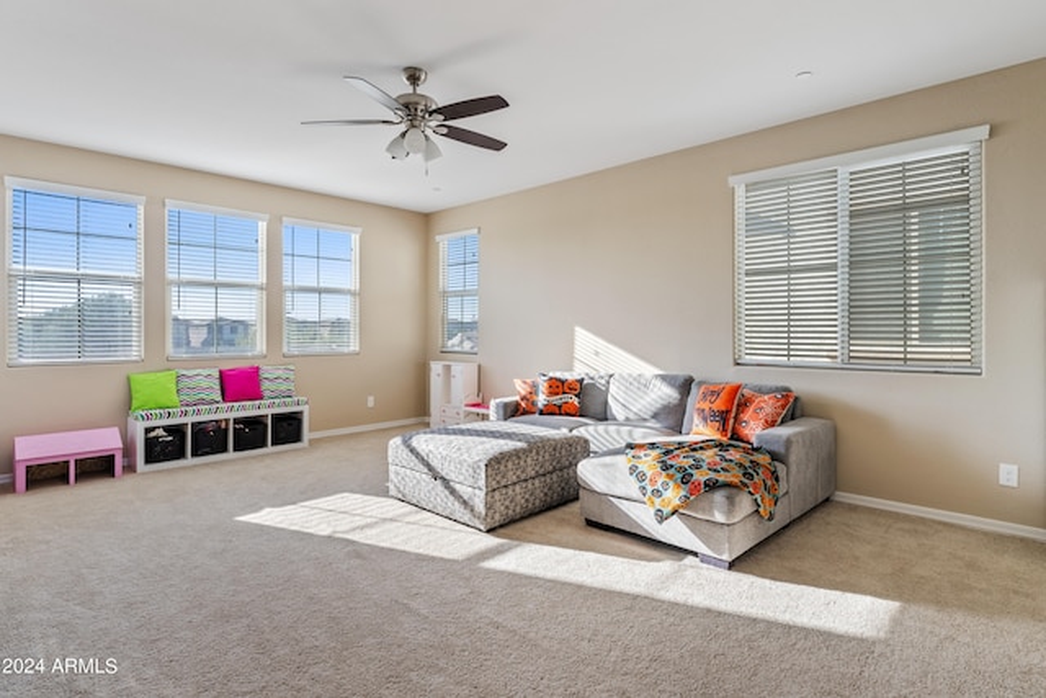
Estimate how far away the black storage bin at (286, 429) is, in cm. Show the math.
Endpoints: (286, 413), (286, 444)
True size ≈ 33.9 cm
Apparent size = 444 - 413 = 31 px
Focal length ≈ 560 px
Depth = focal length * true size / apparent size = 560 * 33.9 / 31 = 612.4 cm
